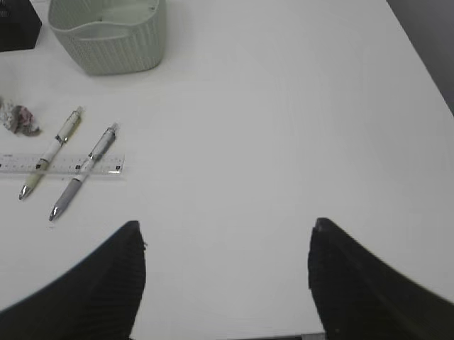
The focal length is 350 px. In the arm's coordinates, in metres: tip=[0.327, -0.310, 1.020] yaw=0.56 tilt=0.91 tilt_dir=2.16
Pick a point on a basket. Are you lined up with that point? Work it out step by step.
Basket: pixel (110, 32)
Going straight down, the gripper lands at: (230, 301)
Gap right in the image ≈ -0.153 m
Gap up in the image ≈ 0.333 m
Image right, in the arm's axes = (cos(yaw), sin(yaw)) = (cos(0.56), sin(0.56)) = (0.847, 0.531)
Image up, in the arm's axes = (-sin(yaw), cos(yaw)) = (-0.531, 0.847)
Move = gap right * image right + gap up * image up = -0.153 * (0.847, 0.531) + 0.333 * (-0.531, 0.847) = (-0.306, 0.201) m
Goal = tip + move = (0.327, -0.310) + (-0.306, 0.201) = (0.021, -0.109) m
Length of the move = sqrt((-0.306)^2 + 0.201^2) = 0.366 m
Lined up (within 0.02 m)? 0.366 >= 0.02, so no
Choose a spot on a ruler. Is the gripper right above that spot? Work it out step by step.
Ruler: pixel (64, 166)
Going straight down, the gripper lands at: (230, 301)
Gap right in the image ≈ -0.202 m
Gap up in the image ≈ 0.160 m
Image right, in the arm's axes = (cos(yaw), sin(yaw)) = (cos(0.56), sin(0.56)) = (0.847, 0.531)
Image up, in the arm's axes = (-sin(yaw), cos(yaw)) = (-0.531, 0.847)
Move = gap right * image right + gap up * image up = -0.202 * (0.847, 0.531) + 0.160 * (-0.531, 0.847) = (-0.256, 0.028) m
Goal = tip + move = (0.327, -0.310) + (-0.256, 0.028) = (0.071, -0.282) m
Length of the move = sqrt((-0.256)^2 + 0.028^2) = 0.258 m
Lined up (within 0.02 m)? 0.258 >= 0.02, so no
